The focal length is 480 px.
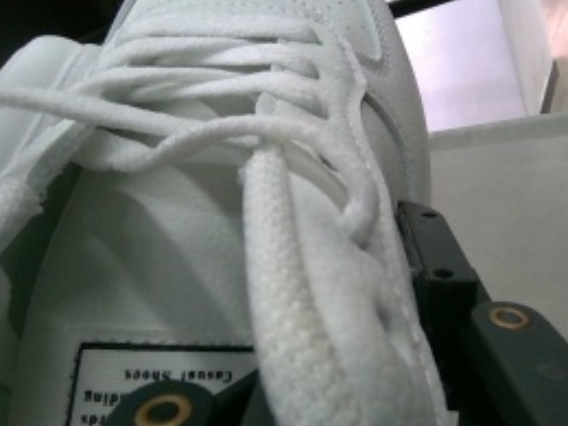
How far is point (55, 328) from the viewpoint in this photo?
0.327ft

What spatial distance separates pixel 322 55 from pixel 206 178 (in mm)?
39

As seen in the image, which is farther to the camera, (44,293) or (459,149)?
(459,149)

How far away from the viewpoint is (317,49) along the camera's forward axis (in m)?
0.110

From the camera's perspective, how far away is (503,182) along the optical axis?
0.309m

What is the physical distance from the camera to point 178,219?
9.9cm

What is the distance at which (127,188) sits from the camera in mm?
102

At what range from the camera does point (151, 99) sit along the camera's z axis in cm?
10.2

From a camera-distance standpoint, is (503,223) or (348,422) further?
(503,223)

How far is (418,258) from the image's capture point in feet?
0.273

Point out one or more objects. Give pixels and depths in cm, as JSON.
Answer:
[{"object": "tongue label", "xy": [138, 361], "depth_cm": 9.3}]

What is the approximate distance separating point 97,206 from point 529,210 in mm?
255

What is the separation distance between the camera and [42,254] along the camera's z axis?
105 mm

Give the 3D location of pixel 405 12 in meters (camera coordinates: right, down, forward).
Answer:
(0.294, -0.486, 1.118)

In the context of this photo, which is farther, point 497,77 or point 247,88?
point 497,77

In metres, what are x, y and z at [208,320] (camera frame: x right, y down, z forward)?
(-0.014, 0.020, 0.093)
